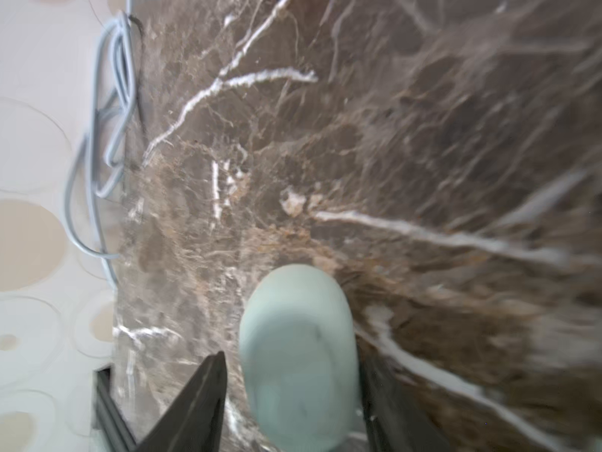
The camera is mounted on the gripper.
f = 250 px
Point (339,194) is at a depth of 11.0 centimeters.
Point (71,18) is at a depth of 32.3 centimeters.
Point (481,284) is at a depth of 7.9 centimeters.
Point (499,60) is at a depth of 7.7 centimeters.
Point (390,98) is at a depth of 9.8 centimeters.
